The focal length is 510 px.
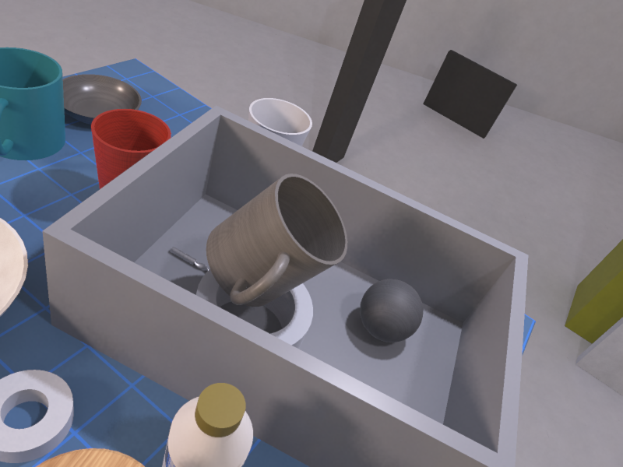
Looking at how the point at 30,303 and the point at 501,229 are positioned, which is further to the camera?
the point at 501,229

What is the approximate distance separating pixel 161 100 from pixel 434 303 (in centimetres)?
49.8

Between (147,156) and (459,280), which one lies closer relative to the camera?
(147,156)

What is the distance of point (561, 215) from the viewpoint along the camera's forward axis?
2.606 meters

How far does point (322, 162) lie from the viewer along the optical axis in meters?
0.553

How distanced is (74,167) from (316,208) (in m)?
0.327

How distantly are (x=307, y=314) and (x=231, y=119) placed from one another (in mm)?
235

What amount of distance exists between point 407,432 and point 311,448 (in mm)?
97

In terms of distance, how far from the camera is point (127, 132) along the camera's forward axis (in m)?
0.550

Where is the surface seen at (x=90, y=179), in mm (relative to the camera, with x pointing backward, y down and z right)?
(-605, -65, -264)

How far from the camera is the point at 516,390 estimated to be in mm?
399

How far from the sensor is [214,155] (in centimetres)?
59.9

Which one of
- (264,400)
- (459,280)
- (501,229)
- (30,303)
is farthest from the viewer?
(501,229)

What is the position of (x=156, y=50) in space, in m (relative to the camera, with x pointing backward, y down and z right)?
(-2.645, -0.958, -0.808)

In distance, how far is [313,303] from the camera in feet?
1.839

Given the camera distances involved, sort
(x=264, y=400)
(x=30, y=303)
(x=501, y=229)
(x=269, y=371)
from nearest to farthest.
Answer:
(x=269, y=371) < (x=264, y=400) < (x=30, y=303) < (x=501, y=229)

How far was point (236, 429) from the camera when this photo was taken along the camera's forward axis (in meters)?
0.318

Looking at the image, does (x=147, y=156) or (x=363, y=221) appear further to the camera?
(x=363, y=221)

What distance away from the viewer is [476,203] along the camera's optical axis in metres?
2.451

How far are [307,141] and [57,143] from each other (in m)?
1.863

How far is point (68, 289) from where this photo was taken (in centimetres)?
41.3

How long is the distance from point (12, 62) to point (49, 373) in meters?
0.395

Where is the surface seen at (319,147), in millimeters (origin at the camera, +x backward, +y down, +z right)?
(-2182, -371, 35)
